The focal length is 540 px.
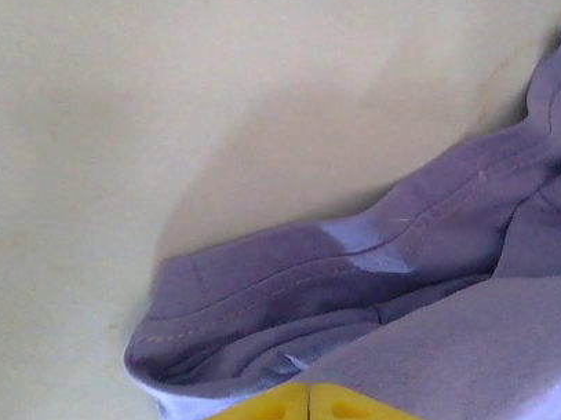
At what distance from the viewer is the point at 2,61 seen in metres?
0.141

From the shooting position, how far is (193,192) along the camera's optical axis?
0.162 m

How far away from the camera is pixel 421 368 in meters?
0.121

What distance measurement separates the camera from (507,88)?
19.4 centimetres

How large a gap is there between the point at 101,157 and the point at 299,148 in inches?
2.33

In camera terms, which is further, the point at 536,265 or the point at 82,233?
the point at 536,265

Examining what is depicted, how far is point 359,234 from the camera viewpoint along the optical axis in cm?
17.3

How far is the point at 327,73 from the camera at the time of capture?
6.72 inches

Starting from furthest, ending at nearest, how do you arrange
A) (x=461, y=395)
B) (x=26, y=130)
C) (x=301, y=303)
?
1. (x=301, y=303)
2. (x=26, y=130)
3. (x=461, y=395)

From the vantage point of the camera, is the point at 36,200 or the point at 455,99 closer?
the point at 36,200

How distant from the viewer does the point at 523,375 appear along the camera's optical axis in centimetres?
12.0

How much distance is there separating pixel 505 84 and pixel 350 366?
0.127m

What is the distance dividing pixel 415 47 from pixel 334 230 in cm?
6.8

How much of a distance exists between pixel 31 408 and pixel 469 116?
0.169 m

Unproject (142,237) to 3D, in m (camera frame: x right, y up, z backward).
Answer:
(-0.040, -0.008, -0.159)

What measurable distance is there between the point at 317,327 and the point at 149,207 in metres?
0.062

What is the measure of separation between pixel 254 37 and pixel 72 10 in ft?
0.165

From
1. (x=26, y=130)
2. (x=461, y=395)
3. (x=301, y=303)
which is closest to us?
(x=461, y=395)

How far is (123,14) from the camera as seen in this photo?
149 mm

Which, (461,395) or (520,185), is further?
(520,185)

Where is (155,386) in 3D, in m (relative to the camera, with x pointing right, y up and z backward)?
(-0.036, -0.050, -0.155)

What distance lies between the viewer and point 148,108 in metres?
0.155

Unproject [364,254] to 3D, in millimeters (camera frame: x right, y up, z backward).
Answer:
(27, -14, -173)
